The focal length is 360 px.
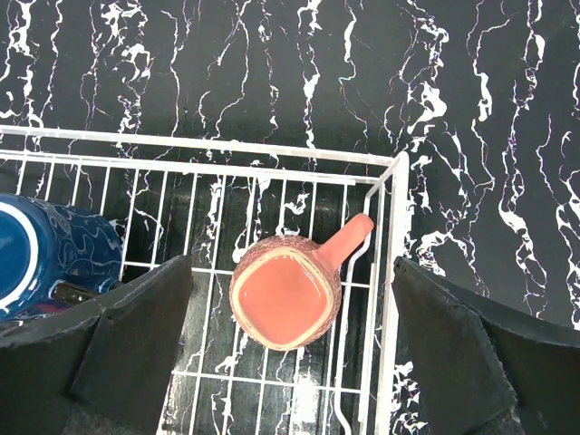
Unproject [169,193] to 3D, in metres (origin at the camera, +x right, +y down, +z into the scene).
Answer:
(-0.123, -0.028, 0.353)

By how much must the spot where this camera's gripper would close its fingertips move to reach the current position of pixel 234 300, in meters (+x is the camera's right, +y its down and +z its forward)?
(-0.030, 0.023, 0.039)

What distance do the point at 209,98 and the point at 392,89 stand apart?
0.618 ft

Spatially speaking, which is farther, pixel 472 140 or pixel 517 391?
pixel 472 140

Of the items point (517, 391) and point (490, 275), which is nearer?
point (517, 391)

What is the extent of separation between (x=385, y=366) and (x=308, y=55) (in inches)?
12.25

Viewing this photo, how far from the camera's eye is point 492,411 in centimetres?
7.4

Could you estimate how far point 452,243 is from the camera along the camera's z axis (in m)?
0.34

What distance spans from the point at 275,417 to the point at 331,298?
19.3cm

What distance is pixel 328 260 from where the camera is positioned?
20.4 centimetres

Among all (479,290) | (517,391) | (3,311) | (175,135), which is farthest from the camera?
(175,135)

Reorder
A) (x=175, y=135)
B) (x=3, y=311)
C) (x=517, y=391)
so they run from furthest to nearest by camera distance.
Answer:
(x=175, y=135)
(x=3, y=311)
(x=517, y=391)

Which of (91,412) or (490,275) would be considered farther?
(490,275)

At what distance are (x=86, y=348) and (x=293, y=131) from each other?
0.31 meters

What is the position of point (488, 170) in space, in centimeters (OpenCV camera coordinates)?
(19.2, -5.0, 34.7)

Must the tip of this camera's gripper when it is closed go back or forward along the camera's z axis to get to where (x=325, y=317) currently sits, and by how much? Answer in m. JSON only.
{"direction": "forward", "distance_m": 0.040}

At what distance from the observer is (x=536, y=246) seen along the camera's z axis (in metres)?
0.34

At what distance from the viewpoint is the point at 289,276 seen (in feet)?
0.62

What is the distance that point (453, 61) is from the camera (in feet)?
1.20

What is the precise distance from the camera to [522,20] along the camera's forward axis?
0.37 m

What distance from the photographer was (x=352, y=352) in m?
0.33

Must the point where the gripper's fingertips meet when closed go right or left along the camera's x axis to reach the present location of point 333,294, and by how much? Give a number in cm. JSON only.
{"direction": "right", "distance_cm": 2.3}

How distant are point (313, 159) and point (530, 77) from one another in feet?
0.79

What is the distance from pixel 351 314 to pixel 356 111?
20.1cm

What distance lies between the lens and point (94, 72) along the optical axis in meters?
0.37

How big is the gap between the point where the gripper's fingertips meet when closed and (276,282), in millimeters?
43

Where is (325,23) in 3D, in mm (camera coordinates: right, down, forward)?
(34, -211, 375)
